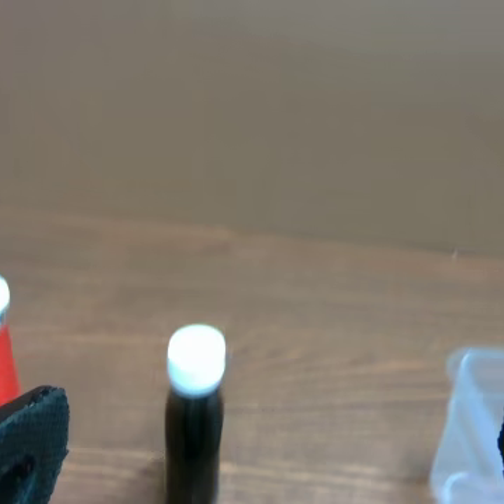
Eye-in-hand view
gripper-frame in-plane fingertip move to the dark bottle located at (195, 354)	Left: 4.4 cm, down: 7.7 cm
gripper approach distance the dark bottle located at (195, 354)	11.5 cm
